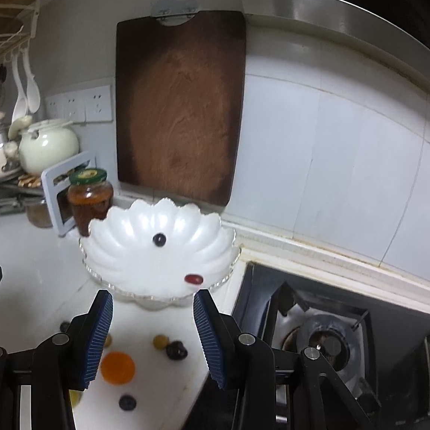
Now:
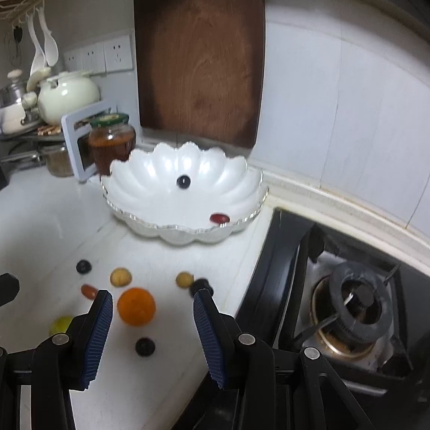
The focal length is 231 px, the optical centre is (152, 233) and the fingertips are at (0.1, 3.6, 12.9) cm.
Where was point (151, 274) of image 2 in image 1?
[130, 336]
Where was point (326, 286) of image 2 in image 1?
[294, 339]
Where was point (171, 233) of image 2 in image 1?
[147, 302]
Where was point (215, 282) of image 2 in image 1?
[189, 343]
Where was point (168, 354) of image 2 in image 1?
[148, 408]
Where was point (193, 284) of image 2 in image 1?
[169, 346]
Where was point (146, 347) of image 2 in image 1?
[128, 403]
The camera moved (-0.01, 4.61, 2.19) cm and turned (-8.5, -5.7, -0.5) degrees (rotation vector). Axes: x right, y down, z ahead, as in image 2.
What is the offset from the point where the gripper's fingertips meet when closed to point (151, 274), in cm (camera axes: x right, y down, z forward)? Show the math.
Same point in image 1: (130, 336)
Lens distortion: too large to triangulate
Depth by eye ≈ 31.4 cm
Right of the camera = (x - centre x) · depth / focal length = (151 - 152) · 31.4 / 231 = -0.1 cm
Down from the camera = (y - centre y) · depth / focal length = (274 - 233) · 31.4 / 231 = 5.6 cm
From the fingertips = (right, down, depth) - fingertips = (-0.1, 5.6, 31.4) - (0.1, 3.6, 12.9) = (-0.2, 2.0, 18.5) cm
Would closing now pinch that exact spot? no
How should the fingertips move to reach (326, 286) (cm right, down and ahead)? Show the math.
Same point in image 1: (294, 339)
Lens distortion: too large to triangulate
Depth by eye ≈ 22.4 cm
Right of the camera ≈ 21.8 cm
Down from the camera ≈ 6.6 cm
From the fingertips = (right, down, depth) - fingertips = (21.8, 6.6, 22.4) - (0.1, 3.6, 12.9) = (21.7, 3.0, 9.5) cm
Would closing now pinch that exact spot? no
